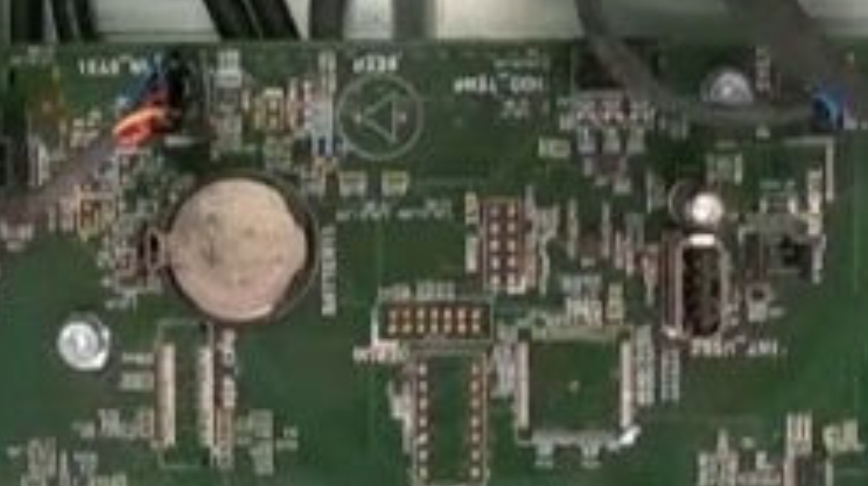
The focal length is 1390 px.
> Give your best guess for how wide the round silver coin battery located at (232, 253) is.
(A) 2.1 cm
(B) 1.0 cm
(A)
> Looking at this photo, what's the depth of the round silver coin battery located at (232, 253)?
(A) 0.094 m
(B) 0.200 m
(B)
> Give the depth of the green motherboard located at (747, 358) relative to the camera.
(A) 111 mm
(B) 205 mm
(B)
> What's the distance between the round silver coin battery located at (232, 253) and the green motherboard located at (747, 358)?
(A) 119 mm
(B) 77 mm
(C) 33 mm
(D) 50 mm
(B)
